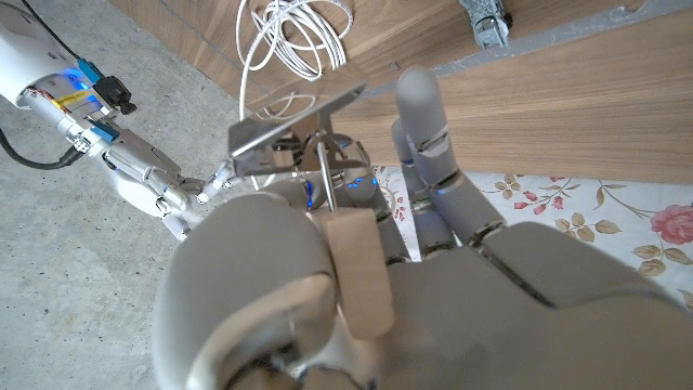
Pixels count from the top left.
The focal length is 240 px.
Compare the depth of pixel [562, 90] and pixel [174, 81]. Which is farther? pixel [174, 81]
I want to know how far pixel [201, 51] is from pixel [394, 153]. 549 mm
Depth estimate for pixel [472, 111], please. 372 mm
